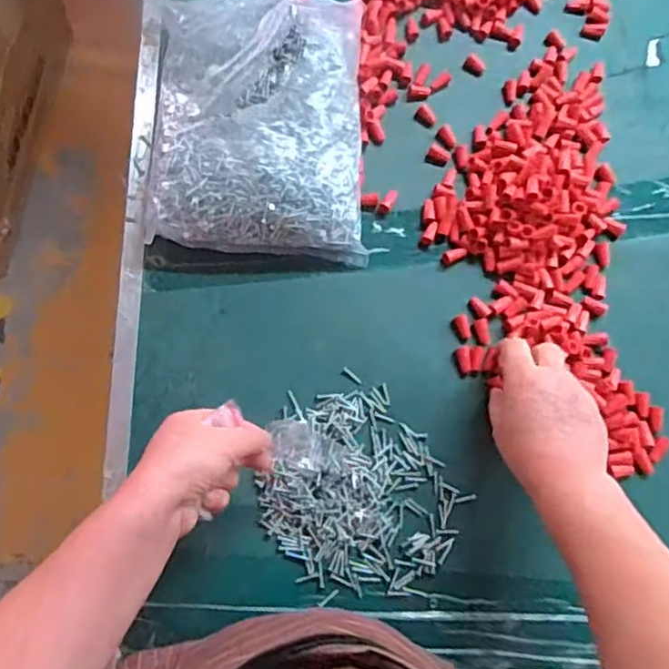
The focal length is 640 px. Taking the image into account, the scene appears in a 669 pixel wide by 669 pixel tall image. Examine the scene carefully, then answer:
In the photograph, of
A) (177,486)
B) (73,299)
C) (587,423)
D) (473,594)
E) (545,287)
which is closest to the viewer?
(177,486)

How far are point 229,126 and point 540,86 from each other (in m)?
0.324

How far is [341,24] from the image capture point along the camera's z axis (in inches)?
24.08

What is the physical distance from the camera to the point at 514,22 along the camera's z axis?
690 millimetres

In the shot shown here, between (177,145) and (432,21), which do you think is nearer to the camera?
(177,145)

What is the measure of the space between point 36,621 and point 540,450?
357 millimetres

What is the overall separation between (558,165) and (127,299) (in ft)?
1.431

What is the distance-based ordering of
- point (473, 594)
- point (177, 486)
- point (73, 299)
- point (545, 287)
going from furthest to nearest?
point (73, 299) > point (545, 287) > point (473, 594) > point (177, 486)

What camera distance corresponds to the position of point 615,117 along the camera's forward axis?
67.9cm

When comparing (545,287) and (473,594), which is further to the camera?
(545,287)

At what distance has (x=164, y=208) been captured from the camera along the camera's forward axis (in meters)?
0.566

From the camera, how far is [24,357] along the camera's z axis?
1282 millimetres

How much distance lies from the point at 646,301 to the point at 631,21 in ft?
1.016

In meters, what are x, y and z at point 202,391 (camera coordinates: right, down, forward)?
(-0.121, 0.051, 0.568)

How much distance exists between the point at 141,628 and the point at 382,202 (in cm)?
43.6

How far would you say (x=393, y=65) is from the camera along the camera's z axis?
65.5 cm

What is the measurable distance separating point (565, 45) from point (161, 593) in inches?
26.17

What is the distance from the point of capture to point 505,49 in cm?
68.2

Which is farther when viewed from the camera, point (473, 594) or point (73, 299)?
point (73, 299)

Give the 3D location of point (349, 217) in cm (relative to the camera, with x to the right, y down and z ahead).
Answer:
(1.2, -10.8, 59.0)

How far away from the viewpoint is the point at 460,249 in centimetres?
61.8

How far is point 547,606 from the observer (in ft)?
1.825

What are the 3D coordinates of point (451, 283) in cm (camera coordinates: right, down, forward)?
(10.8, -5.0, 62.0)
